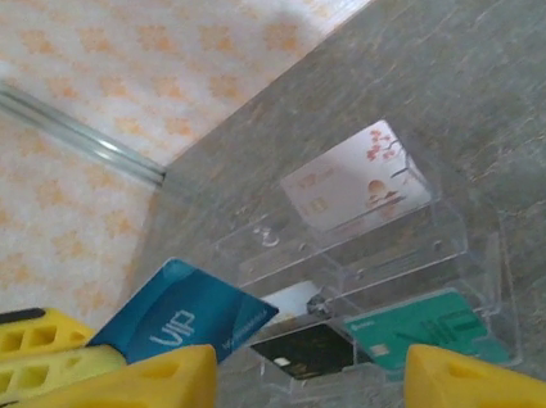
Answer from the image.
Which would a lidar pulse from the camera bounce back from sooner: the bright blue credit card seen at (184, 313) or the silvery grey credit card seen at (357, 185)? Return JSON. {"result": "the bright blue credit card"}
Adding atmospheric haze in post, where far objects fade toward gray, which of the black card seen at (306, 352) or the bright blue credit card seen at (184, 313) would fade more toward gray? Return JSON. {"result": "the black card"}
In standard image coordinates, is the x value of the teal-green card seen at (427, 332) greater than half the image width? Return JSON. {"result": "yes"}
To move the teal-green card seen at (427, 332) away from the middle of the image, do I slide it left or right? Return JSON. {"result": "right"}
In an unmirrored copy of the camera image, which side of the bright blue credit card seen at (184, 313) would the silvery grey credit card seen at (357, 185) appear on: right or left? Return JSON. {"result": "right"}
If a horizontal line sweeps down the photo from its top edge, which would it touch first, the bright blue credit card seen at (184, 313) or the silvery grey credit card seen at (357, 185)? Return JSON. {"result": "the silvery grey credit card"}
